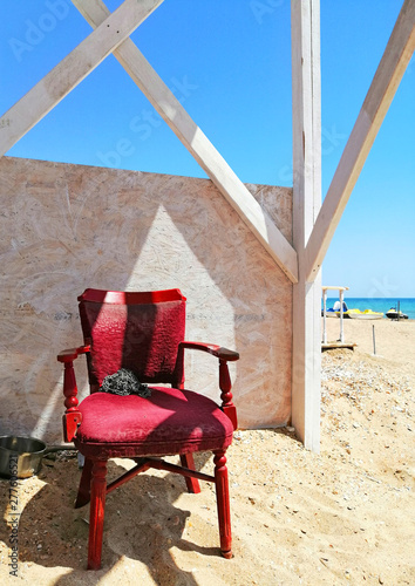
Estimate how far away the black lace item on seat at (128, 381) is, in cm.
190.2
